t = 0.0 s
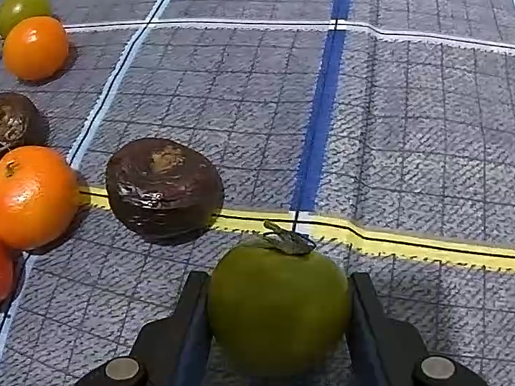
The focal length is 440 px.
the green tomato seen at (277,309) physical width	3.5 centimetres
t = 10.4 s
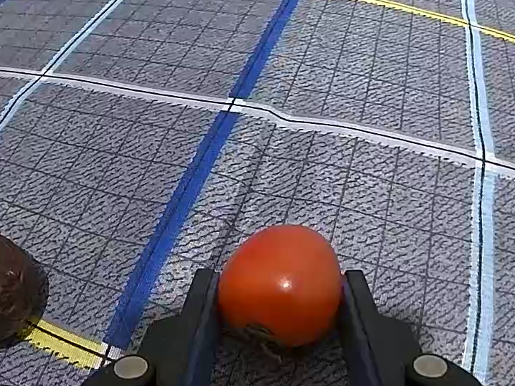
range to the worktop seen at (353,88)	18.8 centimetres
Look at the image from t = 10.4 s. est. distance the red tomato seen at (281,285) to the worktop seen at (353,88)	11.3 centimetres
